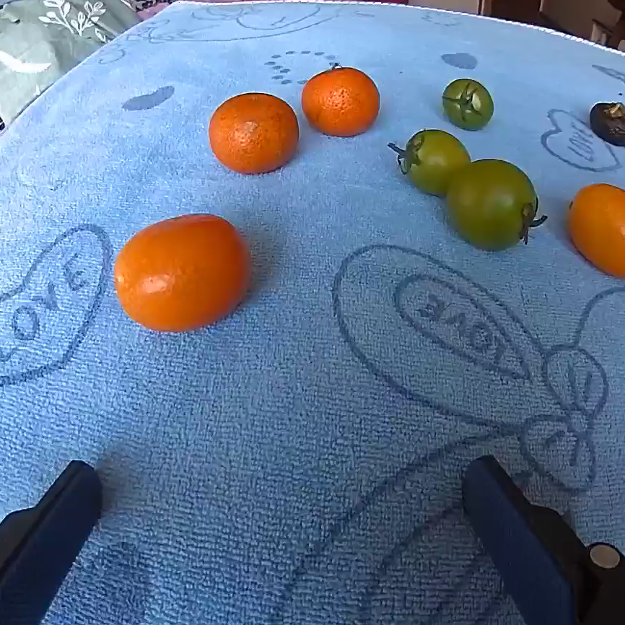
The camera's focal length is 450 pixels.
For my lab report, what is the width of the orange fruit at (183, 273)? Round it.
Around 4 centimeters, I'd say.
How far away does the orange fruit at (183, 273) sit from the point where this was shot? Round it.
Somewhere near 12 centimeters.
